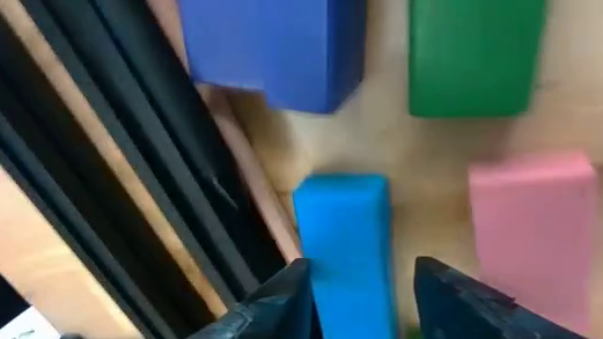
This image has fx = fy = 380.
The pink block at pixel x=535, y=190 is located 5.0 centimeters from the end effector's fingertips.
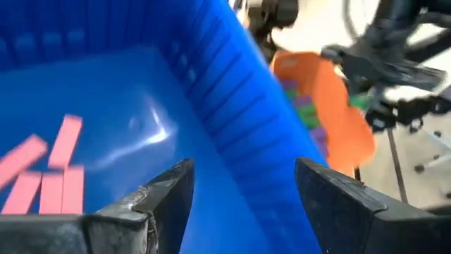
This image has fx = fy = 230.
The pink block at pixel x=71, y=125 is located 34.5 centimeters from the end effector's fingertips.
